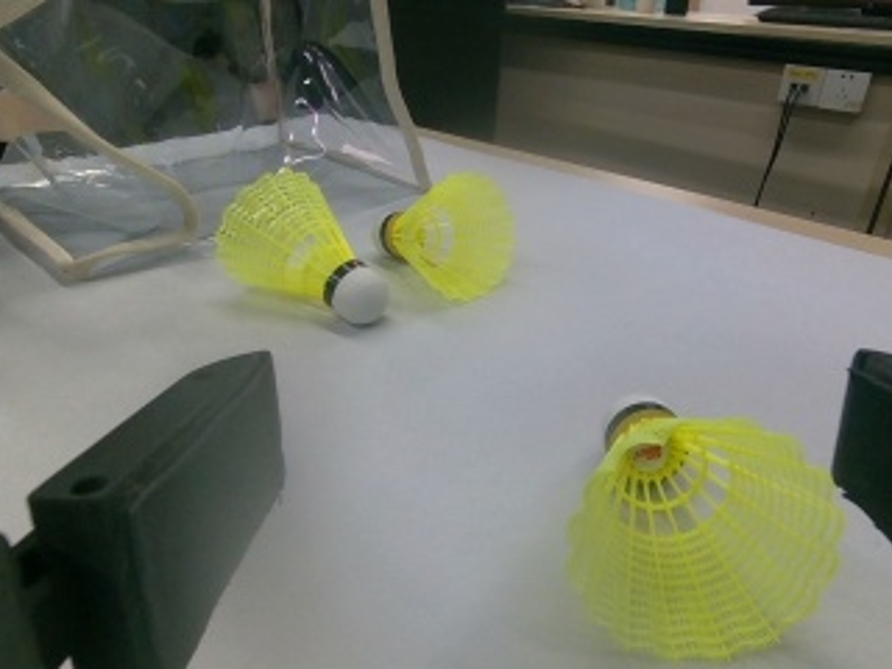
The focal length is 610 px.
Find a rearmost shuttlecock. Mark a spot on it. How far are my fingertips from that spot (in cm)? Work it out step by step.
Where the fingertips would meet: pixel (551, 379), depth ≈ 11.2 cm
Rearmost shuttlecock: pixel (450, 235), depth ≈ 32.6 cm
Forward = object depth - fingertip depth = 32.6 - 11.2 = 21.4 cm
Right of the fingertips ≈ -3.7 cm
Down from the fingertips ≈ -6.2 cm
Total distance = √(forward² + right² + down²) = √(21.4² + (-3.7)² + (-6.2)²) = 22.6 cm
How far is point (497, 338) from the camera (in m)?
0.280
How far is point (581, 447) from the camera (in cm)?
21.8
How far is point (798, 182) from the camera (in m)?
1.393
